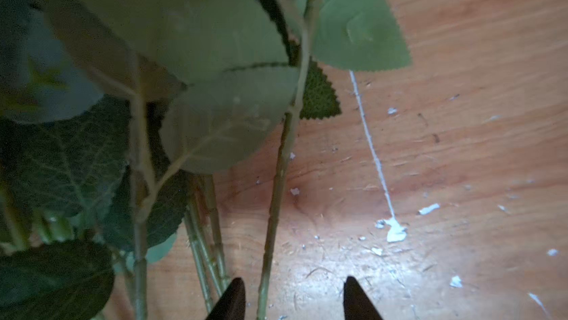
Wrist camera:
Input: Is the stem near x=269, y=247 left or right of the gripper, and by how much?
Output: Around 11 mm left.
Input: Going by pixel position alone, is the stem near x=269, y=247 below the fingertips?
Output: No.
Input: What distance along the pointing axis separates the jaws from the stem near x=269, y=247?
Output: Something like 33 mm.
